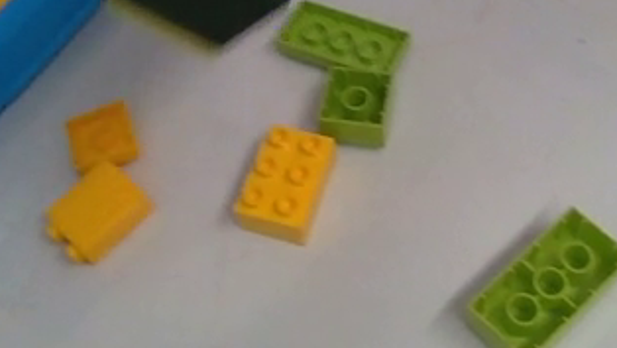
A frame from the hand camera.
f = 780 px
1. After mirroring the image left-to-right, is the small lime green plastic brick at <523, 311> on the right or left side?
Left
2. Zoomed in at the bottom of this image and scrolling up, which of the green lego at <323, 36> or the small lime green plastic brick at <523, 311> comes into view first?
The small lime green plastic brick
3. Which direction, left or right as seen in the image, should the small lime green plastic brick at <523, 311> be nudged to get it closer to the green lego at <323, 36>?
Left
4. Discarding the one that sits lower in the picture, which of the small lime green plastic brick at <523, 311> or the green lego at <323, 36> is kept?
The green lego
